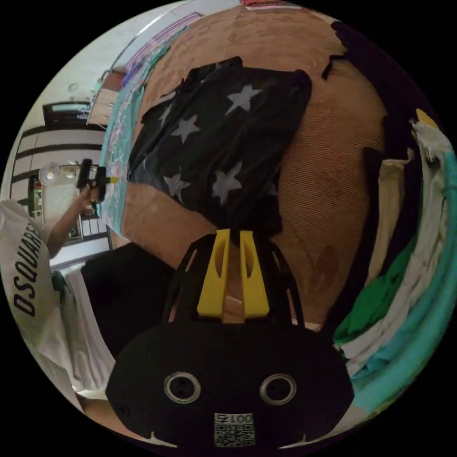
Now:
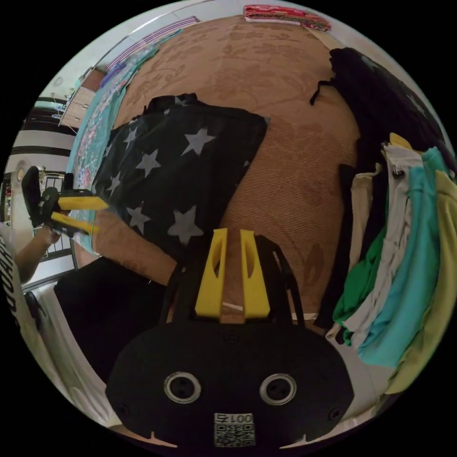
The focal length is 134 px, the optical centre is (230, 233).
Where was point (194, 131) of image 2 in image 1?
moved
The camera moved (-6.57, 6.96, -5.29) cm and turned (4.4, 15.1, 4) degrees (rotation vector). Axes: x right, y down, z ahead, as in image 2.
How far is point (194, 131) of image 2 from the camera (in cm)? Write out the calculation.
Match in image 1: it moved, so can't triangulate
Depth ≈ 29.6 cm
